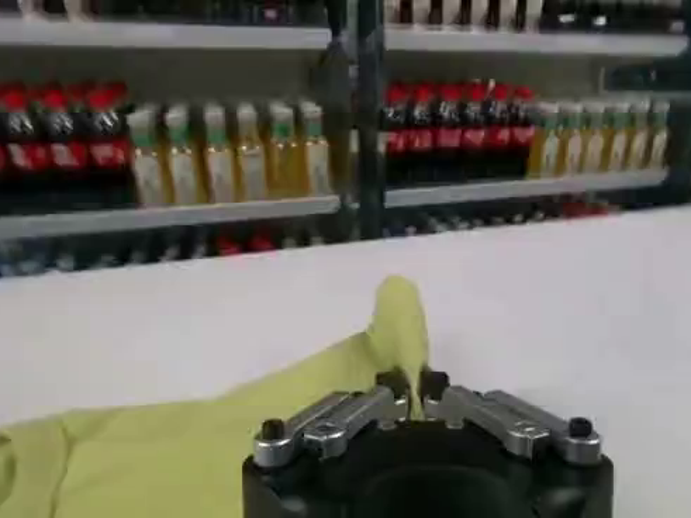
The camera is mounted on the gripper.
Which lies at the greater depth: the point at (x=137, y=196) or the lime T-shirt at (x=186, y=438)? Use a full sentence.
Of the point at (x=137, y=196) and the lime T-shirt at (x=186, y=438), the more remote from the camera is the point at (x=137, y=196).
